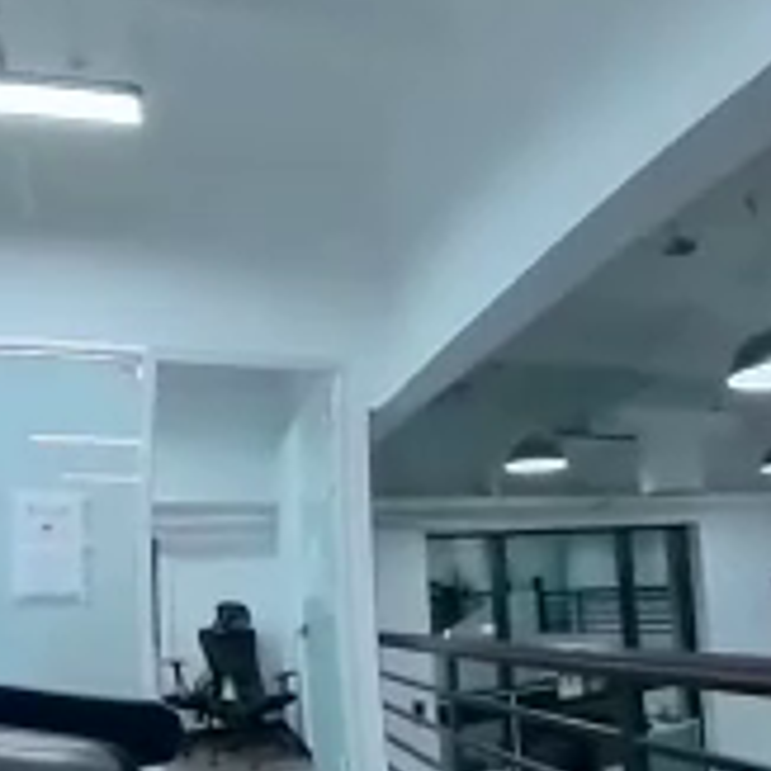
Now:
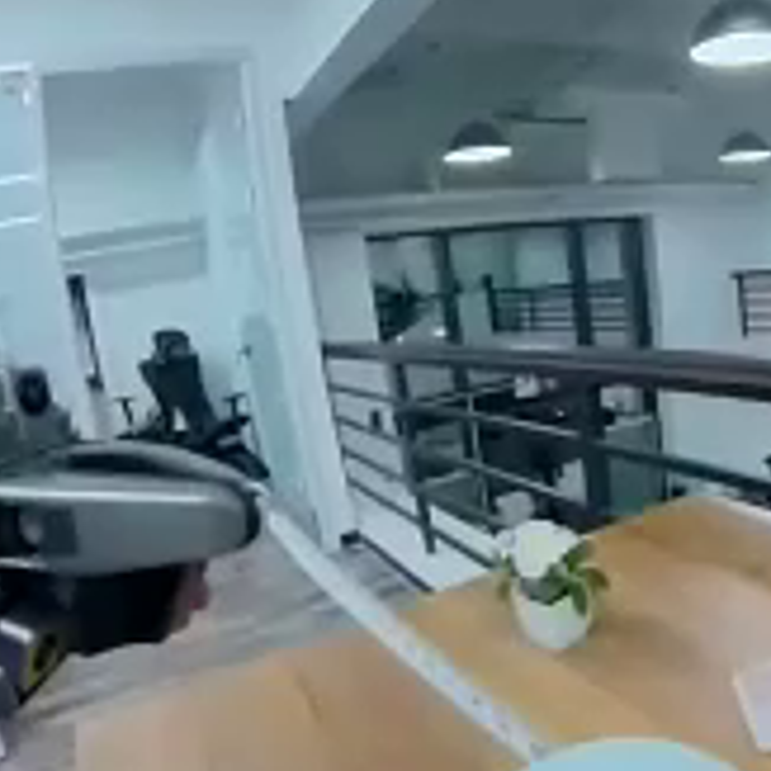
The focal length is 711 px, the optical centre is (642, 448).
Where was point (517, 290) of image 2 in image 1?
[567, 592]
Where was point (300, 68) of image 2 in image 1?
[387, 384]
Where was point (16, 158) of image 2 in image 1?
[121, 423]
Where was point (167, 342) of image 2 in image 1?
[228, 614]
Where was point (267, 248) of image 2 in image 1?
[338, 537]
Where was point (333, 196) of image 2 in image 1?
[401, 495]
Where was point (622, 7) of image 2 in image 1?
[668, 336]
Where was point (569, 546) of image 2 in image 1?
out of view
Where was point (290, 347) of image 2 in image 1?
[348, 632]
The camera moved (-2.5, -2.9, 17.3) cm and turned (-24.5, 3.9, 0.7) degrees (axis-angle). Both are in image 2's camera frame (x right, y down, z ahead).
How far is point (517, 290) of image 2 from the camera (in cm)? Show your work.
Same point in image 1: (567, 592)
Lens distortion: small
Without the rotation = (567, 592) rotated by (24.5, -3.9, -0.7) degrees = (516, 284)
Disparity in y = 284 - 290 = -6 px, too small to triangulate
Depth: about 700.2 cm
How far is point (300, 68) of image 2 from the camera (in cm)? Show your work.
Same point in image 1: (387, 384)
Lens distortion: too large to triangulate
Depth: about 267.2 cm
